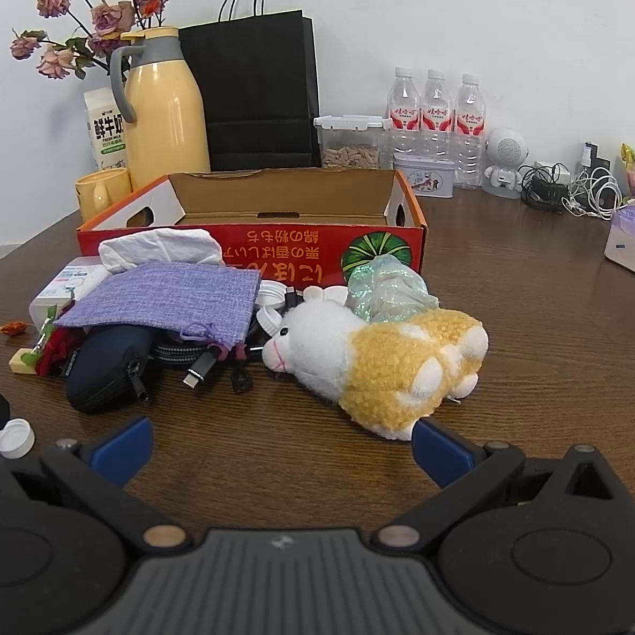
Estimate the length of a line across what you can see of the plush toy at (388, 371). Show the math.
Real size ≈ 13.2 cm
Edges: (265, 364), (477, 377)
Size in the image = √((477 - 265)² + (377 - 364)²) = 212 px
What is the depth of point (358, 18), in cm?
57.7
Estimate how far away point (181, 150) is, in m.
0.574
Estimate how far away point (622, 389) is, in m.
0.224
